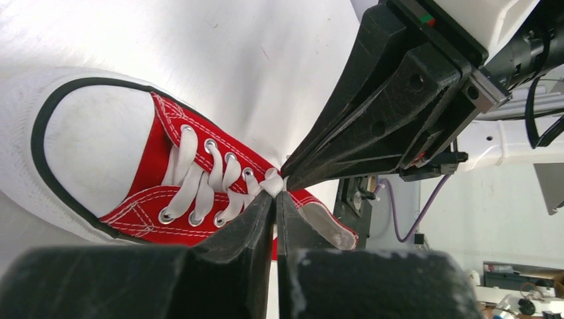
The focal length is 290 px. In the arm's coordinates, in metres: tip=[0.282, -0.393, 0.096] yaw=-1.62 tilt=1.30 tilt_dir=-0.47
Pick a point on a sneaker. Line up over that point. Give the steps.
Sneaker: at (122, 166)
Going straight down, the gripper lands at: (226, 197)
Offset right in the image: about -0.059 m
Offset up in the image: about 0.010 m
Image right, in the arm's axes = (cos(yaw), sin(yaw)) = (cos(-1.62), sin(-1.62)) = (-0.049, -0.999)
Image up, in the arm's axes = (-sin(yaw), cos(yaw)) = (0.999, -0.049)
Move = offset right * image right + offset up * image up = -0.059 * (-0.049, -0.999) + 0.010 * (0.999, -0.049) = (0.013, 0.058) m
Target = tip + move = (0.282, -0.393) + (0.013, 0.058) = (0.295, -0.335) m
Distance to move = sqrt(0.013^2 + 0.058^2) = 0.059 m
Lined up already (within 0.02 m)? 0.059 >= 0.02, so no
